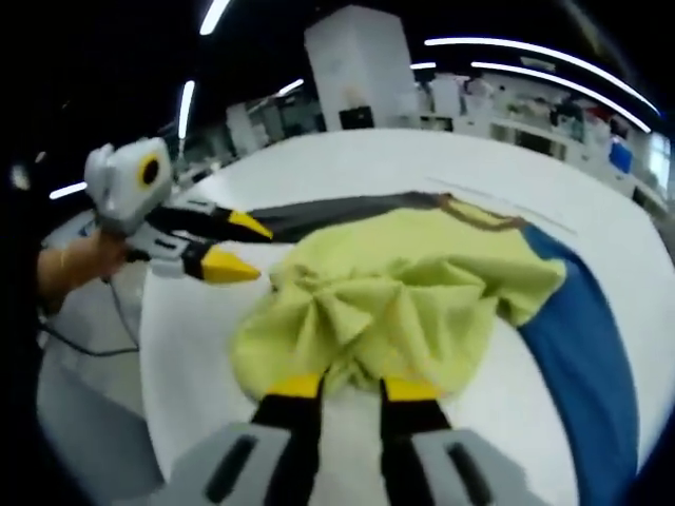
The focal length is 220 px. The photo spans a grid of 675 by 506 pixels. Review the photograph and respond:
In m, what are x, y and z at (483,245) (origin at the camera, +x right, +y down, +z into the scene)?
(0.154, -0.032, 0.214)

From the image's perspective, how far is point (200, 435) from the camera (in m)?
0.12

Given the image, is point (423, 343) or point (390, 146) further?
point (390, 146)

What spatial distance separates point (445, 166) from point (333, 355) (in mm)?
489

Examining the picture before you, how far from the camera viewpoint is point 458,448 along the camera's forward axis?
4.8cm

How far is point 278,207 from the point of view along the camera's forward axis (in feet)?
1.33

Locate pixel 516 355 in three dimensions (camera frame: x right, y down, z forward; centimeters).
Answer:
(13.0, 6.3, 12.4)

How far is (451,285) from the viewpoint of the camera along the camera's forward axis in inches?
5.70

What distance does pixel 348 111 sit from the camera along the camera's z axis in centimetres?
211.9

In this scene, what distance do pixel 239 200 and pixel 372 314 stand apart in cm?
54.4

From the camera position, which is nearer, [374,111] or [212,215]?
[212,215]

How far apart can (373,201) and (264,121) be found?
5.66 meters

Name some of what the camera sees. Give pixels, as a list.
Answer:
- blue panel (585,347)

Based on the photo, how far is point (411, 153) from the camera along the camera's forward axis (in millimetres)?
545

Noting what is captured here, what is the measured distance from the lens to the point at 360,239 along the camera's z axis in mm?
262

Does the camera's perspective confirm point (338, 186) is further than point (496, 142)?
No

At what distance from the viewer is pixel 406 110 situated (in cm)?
197.9

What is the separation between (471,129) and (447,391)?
2.34 metres
